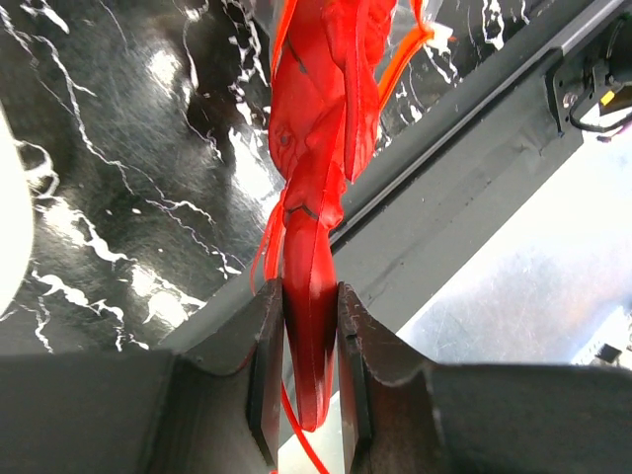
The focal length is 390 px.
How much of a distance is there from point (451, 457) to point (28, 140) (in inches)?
9.80

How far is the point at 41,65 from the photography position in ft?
0.642

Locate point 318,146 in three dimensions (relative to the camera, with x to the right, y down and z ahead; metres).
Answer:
(0.000, -0.030, 0.124)

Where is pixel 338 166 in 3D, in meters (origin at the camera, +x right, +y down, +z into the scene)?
(0.007, -0.024, 0.125)

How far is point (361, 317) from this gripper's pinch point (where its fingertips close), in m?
0.049

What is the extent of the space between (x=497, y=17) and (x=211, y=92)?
0.254 metres

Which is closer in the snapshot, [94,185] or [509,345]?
[94,185]

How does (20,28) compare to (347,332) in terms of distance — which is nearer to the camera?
(347,332)

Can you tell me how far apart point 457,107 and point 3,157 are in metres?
0.323

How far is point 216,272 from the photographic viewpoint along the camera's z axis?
0.908ft

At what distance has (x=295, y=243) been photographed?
12.4 cm

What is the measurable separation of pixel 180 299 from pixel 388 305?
0.618 ft

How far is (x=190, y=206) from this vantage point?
253 mm

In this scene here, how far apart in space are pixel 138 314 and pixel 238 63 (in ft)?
0.581

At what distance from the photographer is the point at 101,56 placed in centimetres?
20.6

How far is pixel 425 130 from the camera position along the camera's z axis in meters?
0.328

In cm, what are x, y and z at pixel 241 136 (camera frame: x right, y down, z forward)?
(-5.0, -6.9, 25.5)

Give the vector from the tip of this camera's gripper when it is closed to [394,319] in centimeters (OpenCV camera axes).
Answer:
(7.6, 5.7, 22.2)

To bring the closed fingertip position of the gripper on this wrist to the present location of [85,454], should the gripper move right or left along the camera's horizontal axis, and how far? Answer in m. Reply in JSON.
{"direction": "left", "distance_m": 0.016}

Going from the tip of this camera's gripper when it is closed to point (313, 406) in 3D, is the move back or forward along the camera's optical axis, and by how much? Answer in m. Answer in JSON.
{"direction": "back", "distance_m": 0.019}

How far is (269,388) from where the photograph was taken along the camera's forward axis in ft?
0.279

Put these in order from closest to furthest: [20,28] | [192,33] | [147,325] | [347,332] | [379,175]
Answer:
[347,332] → [20,28] → [192,33] → [147,325] → [379,175]

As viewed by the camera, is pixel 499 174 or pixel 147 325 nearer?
pixel 147 325

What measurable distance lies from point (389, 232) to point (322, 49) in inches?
9.05

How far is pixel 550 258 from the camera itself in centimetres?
47.3

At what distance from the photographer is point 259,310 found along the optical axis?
106 mm

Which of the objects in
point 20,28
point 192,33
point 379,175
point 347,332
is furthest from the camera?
point 379,175
